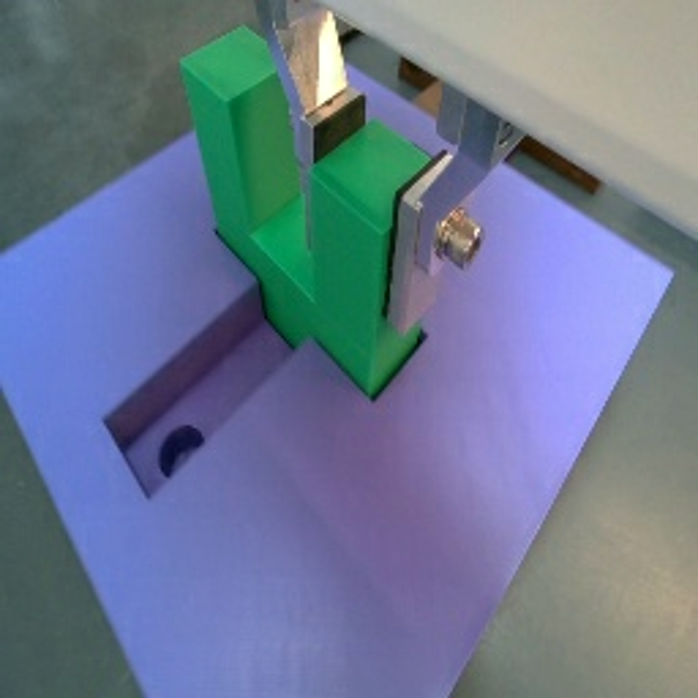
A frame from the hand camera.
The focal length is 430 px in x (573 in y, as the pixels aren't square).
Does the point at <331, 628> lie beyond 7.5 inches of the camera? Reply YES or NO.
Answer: NO
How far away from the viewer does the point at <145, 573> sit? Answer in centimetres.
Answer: 13.3 centimetres
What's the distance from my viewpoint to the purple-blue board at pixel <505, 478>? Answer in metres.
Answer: 0.146 metres
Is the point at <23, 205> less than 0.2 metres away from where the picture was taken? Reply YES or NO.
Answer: NO
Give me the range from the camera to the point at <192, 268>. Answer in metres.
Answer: 0.194 metres
